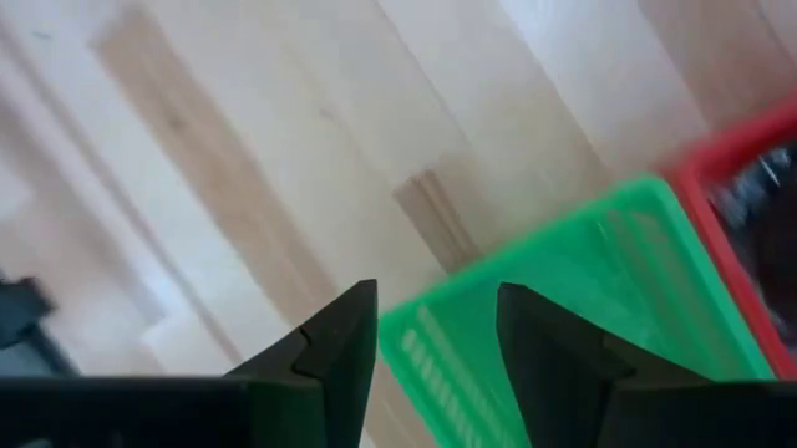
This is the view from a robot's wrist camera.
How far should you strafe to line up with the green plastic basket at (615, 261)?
right 3.5 inches
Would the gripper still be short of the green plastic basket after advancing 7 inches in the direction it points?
no
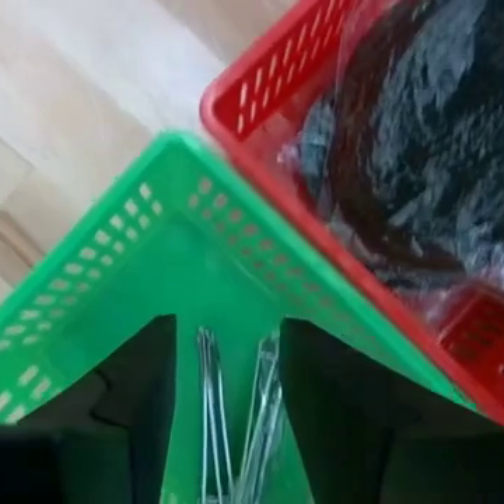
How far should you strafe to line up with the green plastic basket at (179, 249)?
left 0.5 inches
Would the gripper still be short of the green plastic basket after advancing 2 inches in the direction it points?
yes
